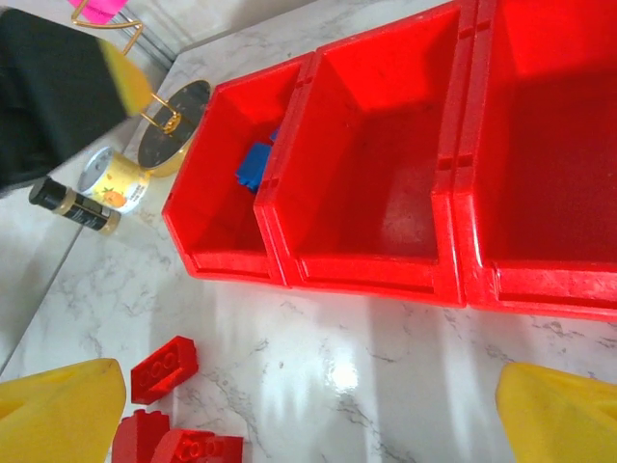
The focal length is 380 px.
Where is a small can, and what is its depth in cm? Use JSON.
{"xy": [112, 178], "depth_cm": 50.2}
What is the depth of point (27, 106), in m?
0.151
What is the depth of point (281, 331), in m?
0.298
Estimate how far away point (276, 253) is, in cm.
26.0
